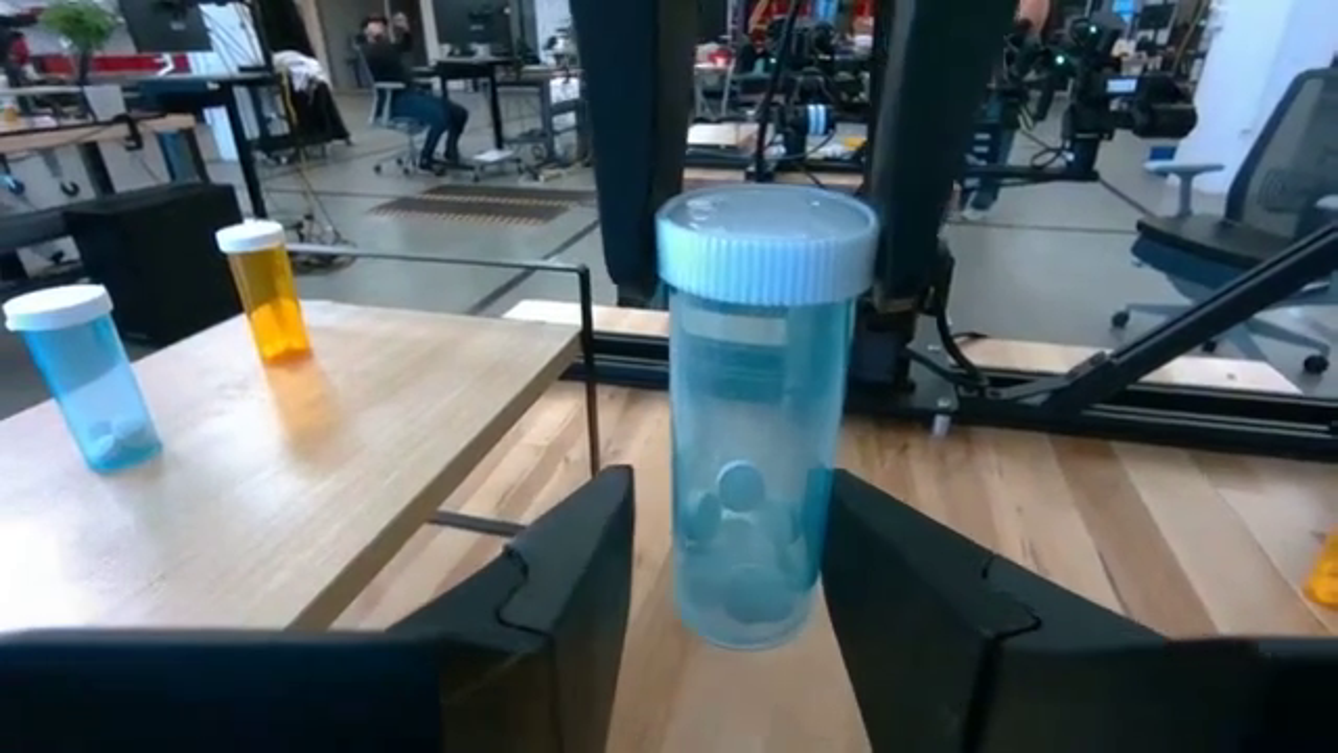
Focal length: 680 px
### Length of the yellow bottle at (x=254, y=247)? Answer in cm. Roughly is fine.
6

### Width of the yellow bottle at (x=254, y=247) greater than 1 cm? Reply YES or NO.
YES

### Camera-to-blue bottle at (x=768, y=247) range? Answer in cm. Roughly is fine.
8

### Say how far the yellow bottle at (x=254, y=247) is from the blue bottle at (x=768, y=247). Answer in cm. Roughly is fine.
30

